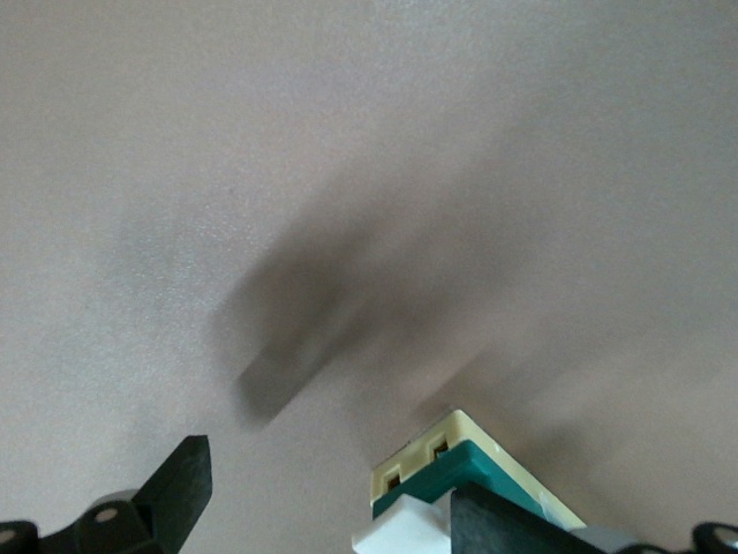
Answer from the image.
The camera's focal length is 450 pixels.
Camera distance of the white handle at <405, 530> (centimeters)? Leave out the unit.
13.1
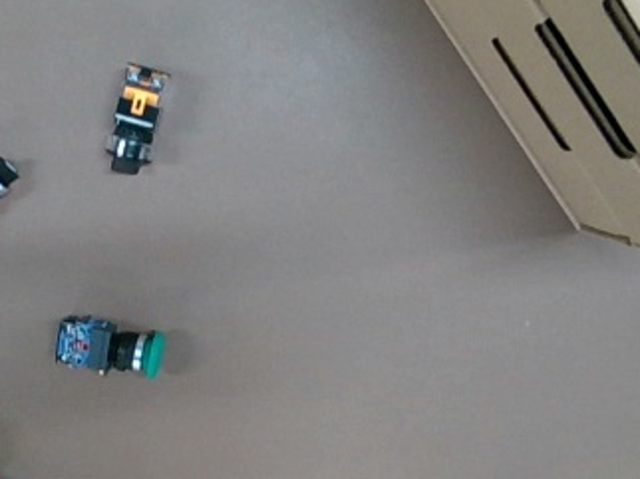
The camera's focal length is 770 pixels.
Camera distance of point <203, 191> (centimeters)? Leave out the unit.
58.6
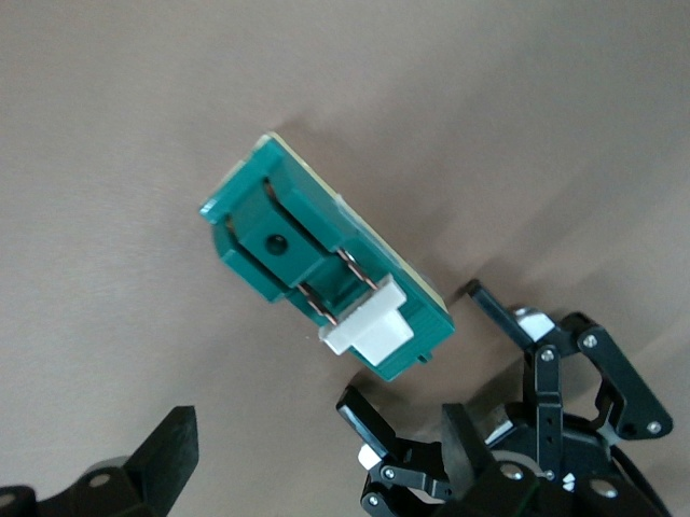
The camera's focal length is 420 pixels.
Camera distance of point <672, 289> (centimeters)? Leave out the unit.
21.8
